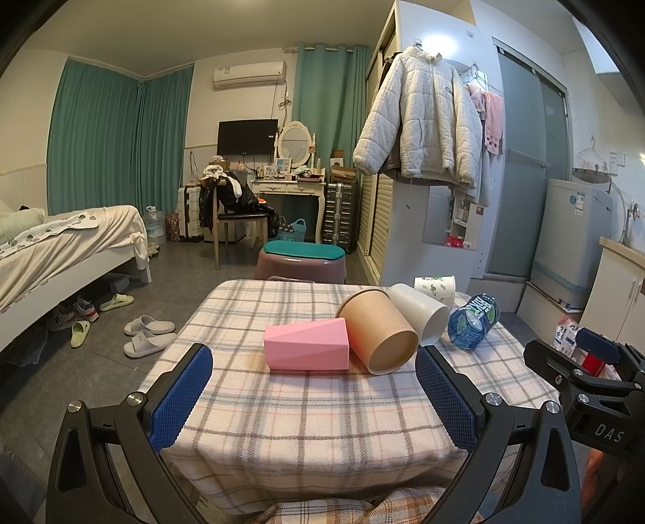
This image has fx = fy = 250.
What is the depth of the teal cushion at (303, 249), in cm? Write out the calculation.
True size ≈ 30.8 cm
Opposite edges: (264, 246), (345, 253)
Apparent size = √((345 - 264)² + (253 - 246)²) = 81 px
Depth = focal length × true size / apparent size = 250 × 30.8 / 81 = 95.1 cm
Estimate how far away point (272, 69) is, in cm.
207.6
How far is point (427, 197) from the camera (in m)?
1.208
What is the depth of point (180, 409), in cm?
7.4
